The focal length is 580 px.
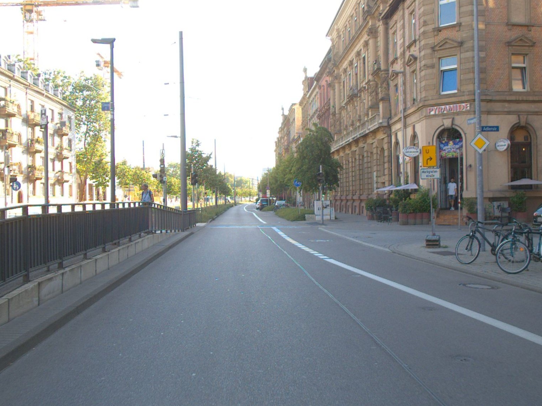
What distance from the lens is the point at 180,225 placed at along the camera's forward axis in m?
26.5

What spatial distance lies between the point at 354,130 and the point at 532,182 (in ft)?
71.4

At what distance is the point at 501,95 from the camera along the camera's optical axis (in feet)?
100

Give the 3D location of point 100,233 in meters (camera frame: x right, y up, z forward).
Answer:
(-3.37, -0.58, 11.30)

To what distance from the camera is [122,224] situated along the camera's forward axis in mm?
13433

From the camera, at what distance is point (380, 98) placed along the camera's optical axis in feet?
132

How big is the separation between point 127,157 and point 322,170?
2948 centimetres

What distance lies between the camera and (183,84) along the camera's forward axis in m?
29.8

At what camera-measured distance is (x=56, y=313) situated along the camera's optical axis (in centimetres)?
702

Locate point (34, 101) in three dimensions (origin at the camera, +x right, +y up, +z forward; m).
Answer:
(-29.02, 11.91, 70.07)

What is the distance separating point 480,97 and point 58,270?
87.2 ft

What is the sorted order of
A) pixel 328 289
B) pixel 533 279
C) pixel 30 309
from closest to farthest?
pixel 30 309, pixel 328 289, pixel 533 279

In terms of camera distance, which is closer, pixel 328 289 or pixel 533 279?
pixel 328 289

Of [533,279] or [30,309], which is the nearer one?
[30,309]

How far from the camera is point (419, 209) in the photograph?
103ft

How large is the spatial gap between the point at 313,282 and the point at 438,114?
22965mm

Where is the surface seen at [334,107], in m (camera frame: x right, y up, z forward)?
(7.04, 10.15, 64.27)

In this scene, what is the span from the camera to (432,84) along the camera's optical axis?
104 feet

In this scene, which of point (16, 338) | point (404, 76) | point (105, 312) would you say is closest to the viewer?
point (16, 338)

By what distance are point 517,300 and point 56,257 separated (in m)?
7.12

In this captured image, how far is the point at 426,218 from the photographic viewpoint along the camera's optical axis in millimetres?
31372

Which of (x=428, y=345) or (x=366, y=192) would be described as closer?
(x=428, y=345)

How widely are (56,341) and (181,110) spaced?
2454 centimetres
